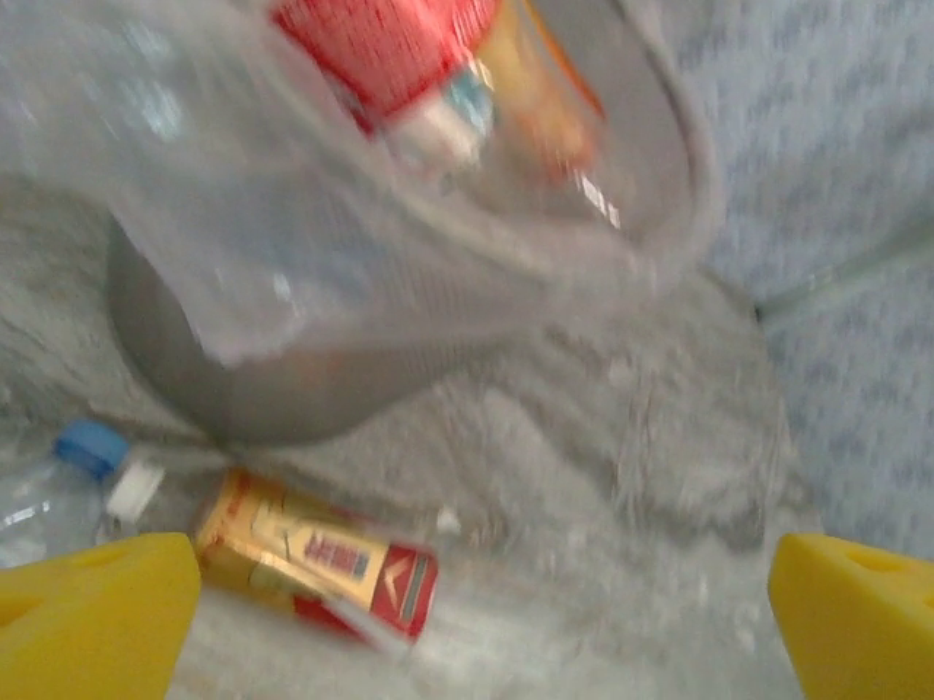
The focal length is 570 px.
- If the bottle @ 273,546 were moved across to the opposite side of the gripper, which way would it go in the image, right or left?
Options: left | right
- right
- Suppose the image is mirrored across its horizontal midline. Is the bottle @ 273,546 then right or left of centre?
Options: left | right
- left
